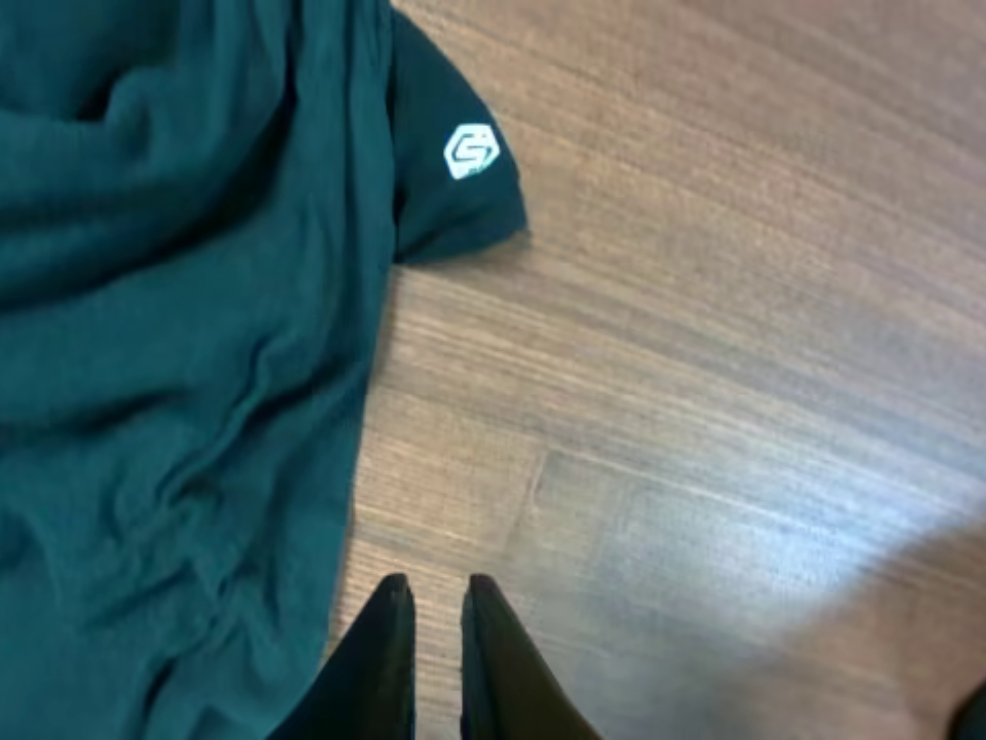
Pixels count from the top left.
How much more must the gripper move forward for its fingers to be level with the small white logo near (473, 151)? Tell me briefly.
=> Estimated 158 mm.
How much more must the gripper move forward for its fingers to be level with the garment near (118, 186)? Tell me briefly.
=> Estimated 77 mm.
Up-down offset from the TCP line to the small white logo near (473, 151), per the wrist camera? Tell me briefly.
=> Approximately 41 mm up.
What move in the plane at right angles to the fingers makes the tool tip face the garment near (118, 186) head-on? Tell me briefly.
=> About 71 mm to the left and 45 mm up.
